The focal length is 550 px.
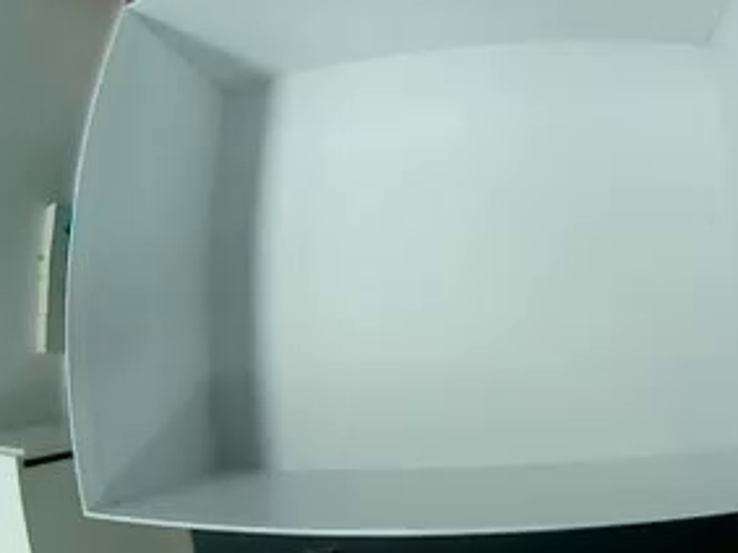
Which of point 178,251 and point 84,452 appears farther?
point 178,251

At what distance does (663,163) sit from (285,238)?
0.261 metres

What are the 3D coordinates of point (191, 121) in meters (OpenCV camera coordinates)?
(-0.138, -0.117, 0.390)

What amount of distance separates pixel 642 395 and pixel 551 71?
22.8 cm

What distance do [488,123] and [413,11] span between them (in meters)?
0.094

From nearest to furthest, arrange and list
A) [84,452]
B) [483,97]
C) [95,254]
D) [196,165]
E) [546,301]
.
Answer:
[84,452] < [95,254] < [546,301] < [483,97] < [196,165]

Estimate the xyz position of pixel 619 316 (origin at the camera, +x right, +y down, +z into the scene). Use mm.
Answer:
(153, 23, 313)

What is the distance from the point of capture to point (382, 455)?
34.6cm

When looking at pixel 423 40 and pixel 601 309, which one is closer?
pixel 601 309

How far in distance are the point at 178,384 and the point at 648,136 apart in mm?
354

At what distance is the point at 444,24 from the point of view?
0.349 metres

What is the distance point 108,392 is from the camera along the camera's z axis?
0.968 ft

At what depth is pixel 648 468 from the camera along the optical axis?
10.28 inches

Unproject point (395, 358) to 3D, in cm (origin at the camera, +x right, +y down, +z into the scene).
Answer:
(1.7, 5.2, 35.2)

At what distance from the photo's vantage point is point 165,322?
35.5 centimetres

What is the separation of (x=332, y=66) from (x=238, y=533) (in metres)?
0.348

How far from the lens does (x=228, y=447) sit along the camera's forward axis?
1.255 ft

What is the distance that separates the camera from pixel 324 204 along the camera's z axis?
384 mm

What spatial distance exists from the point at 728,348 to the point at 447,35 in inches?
11.21

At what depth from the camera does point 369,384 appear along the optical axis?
1.165ft

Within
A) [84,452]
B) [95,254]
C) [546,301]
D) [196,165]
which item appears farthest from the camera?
[196,165]

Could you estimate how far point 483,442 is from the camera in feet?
1.073

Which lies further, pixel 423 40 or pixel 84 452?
pixel 423 40
